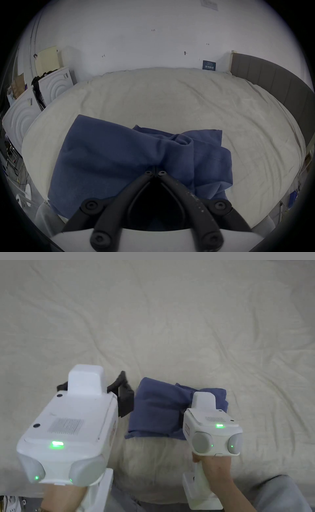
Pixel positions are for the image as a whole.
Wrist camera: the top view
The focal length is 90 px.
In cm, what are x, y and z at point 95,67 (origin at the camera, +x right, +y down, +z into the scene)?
(-83.7, -79.0, 91.3)

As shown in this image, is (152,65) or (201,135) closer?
(201,135)

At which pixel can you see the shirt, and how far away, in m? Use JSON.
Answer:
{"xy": [105, 153], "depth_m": 0.101}

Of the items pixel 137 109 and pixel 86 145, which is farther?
pixel 137 109

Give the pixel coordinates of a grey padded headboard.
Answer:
[276,82]

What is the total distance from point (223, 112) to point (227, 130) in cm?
7.0

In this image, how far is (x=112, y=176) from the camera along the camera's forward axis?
0.315 feet

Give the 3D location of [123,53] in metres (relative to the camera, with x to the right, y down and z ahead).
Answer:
(-0.404, -0.851, 0.825)

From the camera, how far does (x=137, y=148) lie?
0.346ft

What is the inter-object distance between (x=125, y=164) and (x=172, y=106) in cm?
18.0

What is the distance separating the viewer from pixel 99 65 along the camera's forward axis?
902mm

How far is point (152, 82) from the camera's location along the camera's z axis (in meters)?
0.388

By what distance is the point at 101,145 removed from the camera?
0.102m

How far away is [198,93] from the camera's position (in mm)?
287

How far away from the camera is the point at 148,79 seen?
0.430 metres

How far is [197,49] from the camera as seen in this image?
754 millimetres

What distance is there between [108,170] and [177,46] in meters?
1.175

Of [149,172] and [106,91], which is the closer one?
[149,172]

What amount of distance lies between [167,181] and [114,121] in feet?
0.577
